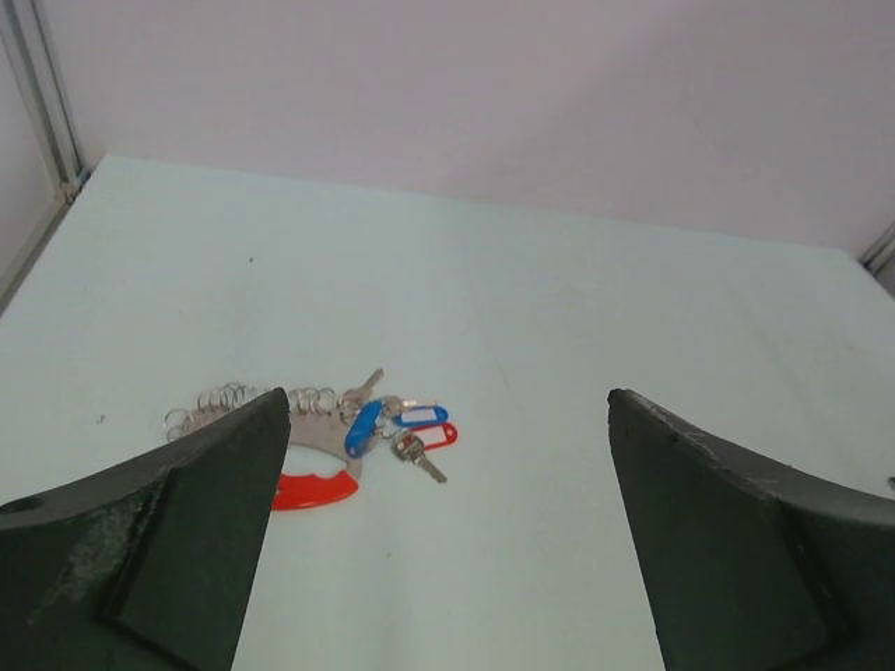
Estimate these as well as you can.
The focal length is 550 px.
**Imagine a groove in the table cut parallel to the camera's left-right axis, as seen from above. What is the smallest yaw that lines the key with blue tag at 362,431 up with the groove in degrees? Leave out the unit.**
73

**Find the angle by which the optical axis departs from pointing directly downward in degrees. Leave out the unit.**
46

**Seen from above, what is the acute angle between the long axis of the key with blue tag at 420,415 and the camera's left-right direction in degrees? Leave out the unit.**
14

